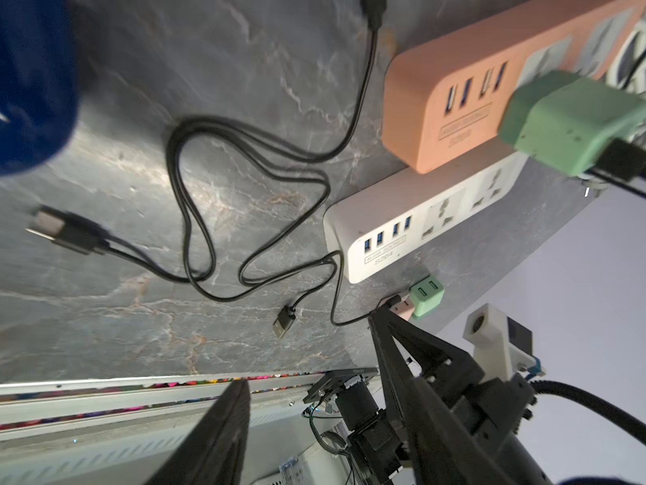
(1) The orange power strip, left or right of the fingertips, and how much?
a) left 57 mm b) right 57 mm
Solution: b
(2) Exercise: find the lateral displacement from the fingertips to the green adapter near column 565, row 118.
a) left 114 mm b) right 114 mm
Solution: b
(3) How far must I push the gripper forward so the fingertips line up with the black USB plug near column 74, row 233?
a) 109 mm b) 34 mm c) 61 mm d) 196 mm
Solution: b
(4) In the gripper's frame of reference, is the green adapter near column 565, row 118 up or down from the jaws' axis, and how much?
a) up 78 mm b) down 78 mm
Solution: a
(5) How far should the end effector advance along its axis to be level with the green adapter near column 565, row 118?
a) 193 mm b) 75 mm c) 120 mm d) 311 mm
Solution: b
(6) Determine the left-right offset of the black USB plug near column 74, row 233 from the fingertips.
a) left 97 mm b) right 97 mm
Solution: a
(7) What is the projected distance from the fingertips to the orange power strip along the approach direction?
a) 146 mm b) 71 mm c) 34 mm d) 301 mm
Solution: b
